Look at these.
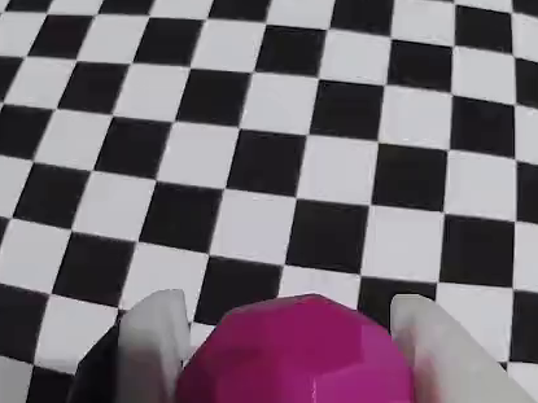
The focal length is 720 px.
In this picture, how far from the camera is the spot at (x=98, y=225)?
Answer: about 194 mm
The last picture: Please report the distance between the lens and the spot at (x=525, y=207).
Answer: about 187 mm
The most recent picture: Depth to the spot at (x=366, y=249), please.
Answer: about 185 mm
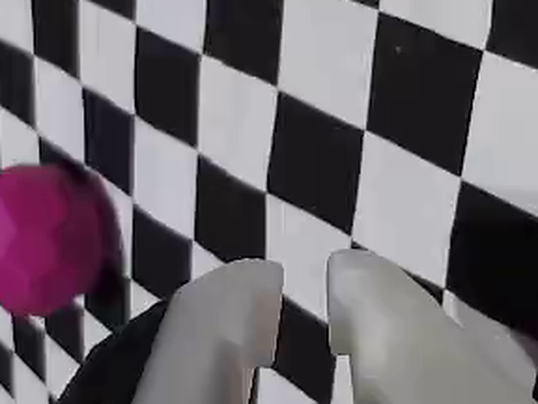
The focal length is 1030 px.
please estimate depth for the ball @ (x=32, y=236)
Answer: about 210 mm
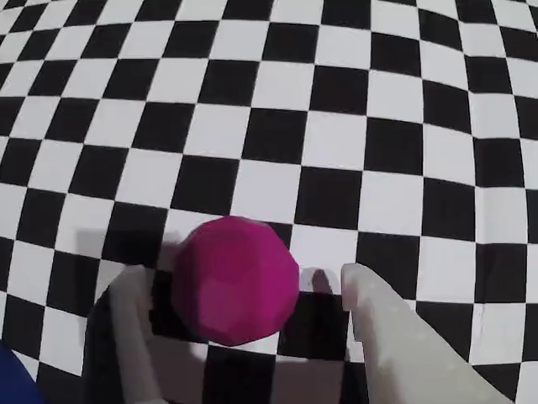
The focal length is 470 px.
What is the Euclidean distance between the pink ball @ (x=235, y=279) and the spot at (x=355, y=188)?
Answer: about 58 mm
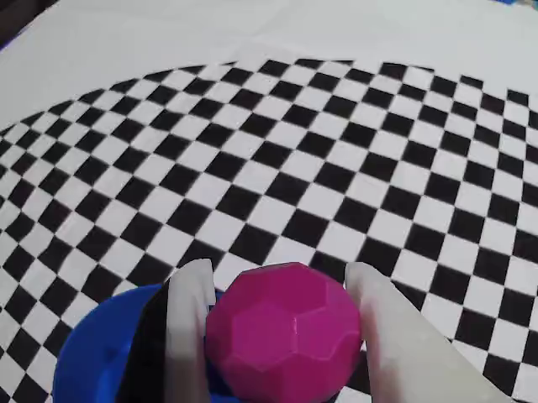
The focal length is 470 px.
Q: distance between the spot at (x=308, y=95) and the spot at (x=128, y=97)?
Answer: about 135 mm
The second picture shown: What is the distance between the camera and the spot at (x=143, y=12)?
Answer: about 197 mm
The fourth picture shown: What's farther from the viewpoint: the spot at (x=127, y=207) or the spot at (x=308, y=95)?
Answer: the spot at (x=308, y=95)
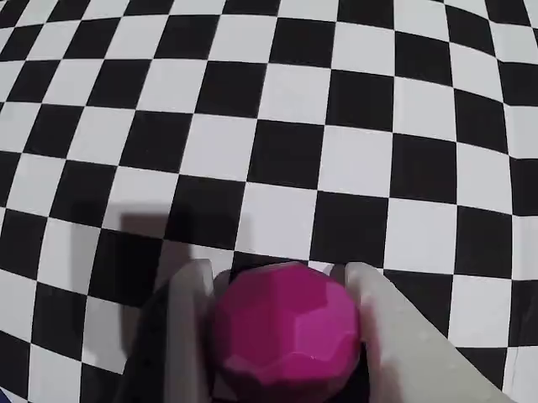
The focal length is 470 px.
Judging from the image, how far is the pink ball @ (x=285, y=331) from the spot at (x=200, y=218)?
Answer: about 51 mm
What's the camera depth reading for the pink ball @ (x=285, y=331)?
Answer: about 86 mm
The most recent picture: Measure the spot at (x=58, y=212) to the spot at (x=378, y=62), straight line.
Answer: about 112 mm
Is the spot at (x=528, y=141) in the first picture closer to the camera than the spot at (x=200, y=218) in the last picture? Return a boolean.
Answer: false
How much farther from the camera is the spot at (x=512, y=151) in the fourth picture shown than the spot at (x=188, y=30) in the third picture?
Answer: 111 mm
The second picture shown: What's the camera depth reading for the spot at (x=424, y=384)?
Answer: about 93 mm
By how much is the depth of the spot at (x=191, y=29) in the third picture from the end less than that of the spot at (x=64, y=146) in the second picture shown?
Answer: 66 mm
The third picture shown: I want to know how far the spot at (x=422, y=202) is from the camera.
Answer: about 145 mm
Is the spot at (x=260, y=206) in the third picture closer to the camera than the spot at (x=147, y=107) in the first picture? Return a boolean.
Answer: true
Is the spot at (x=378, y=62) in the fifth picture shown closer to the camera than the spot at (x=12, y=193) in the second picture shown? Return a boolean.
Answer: true
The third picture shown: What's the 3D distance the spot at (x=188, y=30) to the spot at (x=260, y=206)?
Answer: about 82 mm
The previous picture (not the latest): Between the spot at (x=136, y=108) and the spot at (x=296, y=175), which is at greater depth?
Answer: the spot at (x=136, y=108)
